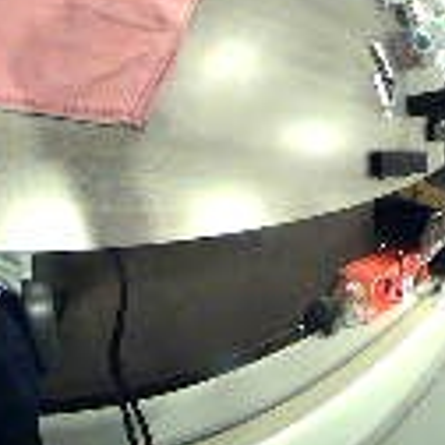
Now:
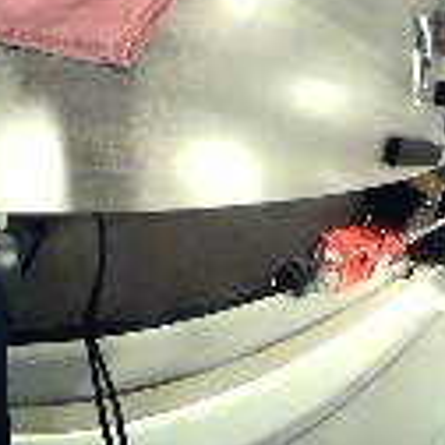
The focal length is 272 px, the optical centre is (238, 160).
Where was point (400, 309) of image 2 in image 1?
[435, 325]
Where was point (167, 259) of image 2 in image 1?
[192, 315]
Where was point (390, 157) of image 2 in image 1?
[375, 171]
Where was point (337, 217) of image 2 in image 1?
[350, 247]
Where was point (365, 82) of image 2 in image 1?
[339, 112]
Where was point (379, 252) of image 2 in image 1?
[401, 275]
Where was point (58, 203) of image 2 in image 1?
[92, 241]
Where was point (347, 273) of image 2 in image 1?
[374, 303]
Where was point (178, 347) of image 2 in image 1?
[214, 402]
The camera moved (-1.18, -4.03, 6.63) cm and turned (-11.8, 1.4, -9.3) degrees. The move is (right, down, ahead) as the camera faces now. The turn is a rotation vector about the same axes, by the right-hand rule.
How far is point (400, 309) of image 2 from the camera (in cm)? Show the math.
In image 1: (435, 325)
Lens distortion: too large to triangulate
Depth ≈ 148.9 cm
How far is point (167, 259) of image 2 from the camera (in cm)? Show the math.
In image 1: (192, 315)
Lens distortion: too large to triangulate
Depth ≈ 137.3 cm
